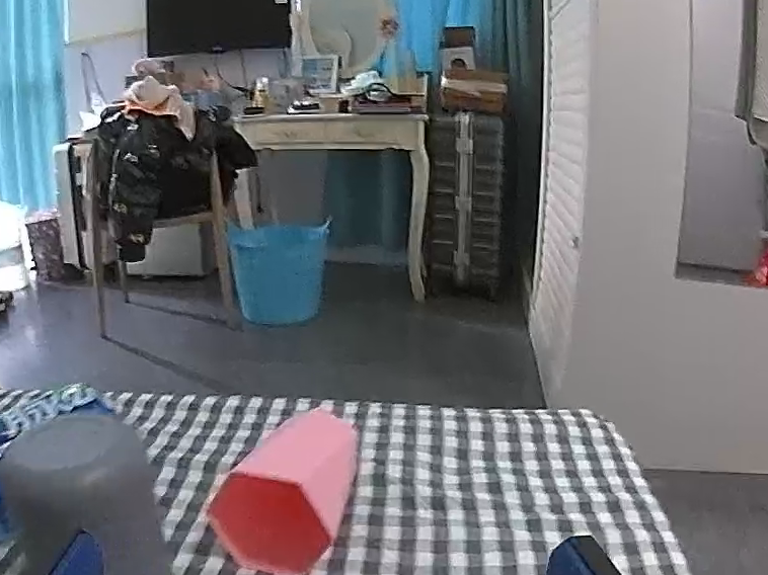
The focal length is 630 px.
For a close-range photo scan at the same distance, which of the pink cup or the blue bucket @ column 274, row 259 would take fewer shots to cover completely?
the pink cup
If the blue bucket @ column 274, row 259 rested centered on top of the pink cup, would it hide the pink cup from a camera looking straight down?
yes
